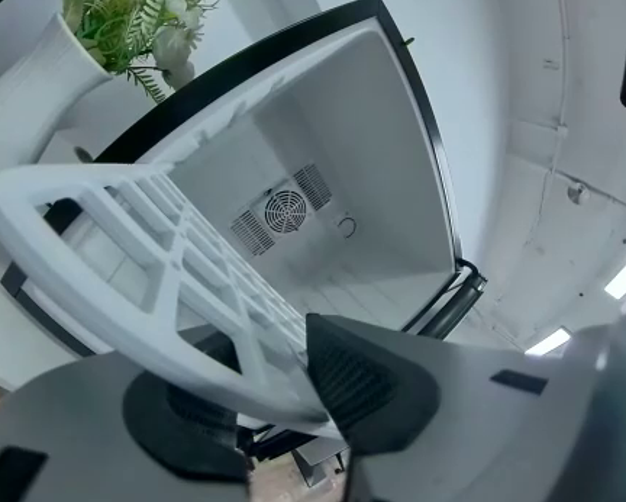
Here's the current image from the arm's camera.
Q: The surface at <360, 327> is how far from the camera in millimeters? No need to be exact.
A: It's 87 millimeters away.
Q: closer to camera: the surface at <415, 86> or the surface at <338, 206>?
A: Looks like the surface at <415, 86>.
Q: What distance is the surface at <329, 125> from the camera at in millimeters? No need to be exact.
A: 295 millimeters or so.
